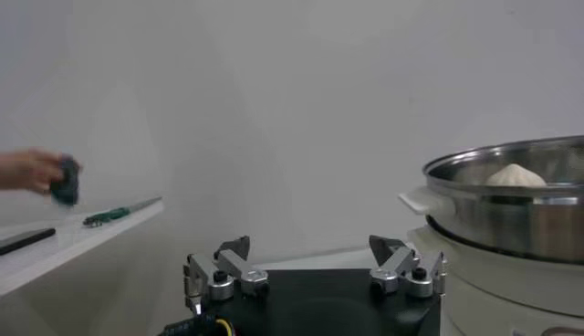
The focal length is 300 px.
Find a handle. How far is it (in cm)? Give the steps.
Location: (424, 201)
Endpoints: (401, 201), (453, 201)
Apparent span = 453 - 401 = 52 px
Actual span ≈ 6.1 cm
Distance from the camera = focal length · actual span / apparent span = 300 · 6.1 / 52 = 35.2 cm
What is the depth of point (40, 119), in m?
0.658
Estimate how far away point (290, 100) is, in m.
0.658
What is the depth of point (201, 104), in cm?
65.6
